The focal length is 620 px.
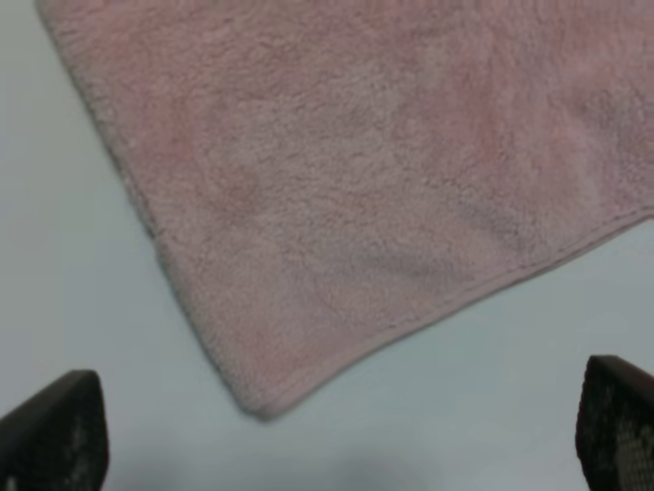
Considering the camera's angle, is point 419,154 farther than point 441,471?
No

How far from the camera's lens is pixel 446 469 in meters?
0.280

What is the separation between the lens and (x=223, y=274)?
0.755ft

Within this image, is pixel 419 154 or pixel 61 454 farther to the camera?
pixel 419 154

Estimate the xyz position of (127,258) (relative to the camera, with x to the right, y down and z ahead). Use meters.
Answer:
(-0.074, 0.004, 0.231)

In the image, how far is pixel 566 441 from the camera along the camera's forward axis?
291mm

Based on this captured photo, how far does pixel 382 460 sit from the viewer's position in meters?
0.272

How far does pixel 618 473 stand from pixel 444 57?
16.9 cm

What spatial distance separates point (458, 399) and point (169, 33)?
188mm

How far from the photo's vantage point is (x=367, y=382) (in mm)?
262

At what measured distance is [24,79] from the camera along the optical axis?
212mm

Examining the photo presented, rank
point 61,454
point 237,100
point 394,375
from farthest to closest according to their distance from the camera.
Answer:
point 394,375, point 237,100, point 61,454

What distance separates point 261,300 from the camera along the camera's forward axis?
237 millimetres

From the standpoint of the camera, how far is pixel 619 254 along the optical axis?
0.912ft

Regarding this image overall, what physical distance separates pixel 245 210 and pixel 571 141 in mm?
135

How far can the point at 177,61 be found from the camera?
21.5cm

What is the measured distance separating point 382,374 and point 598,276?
0.105 meters

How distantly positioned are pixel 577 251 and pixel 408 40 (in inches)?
4.49

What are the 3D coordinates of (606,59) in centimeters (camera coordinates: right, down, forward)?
(11.1, -7.5, 25.0)

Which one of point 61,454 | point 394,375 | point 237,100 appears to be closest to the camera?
point 61,454

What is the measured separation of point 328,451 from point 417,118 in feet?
0.467

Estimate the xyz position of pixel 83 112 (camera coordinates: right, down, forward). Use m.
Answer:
(-0.085, -0.047, 0.219)

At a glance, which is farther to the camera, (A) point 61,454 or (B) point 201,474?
(B) point 201,474
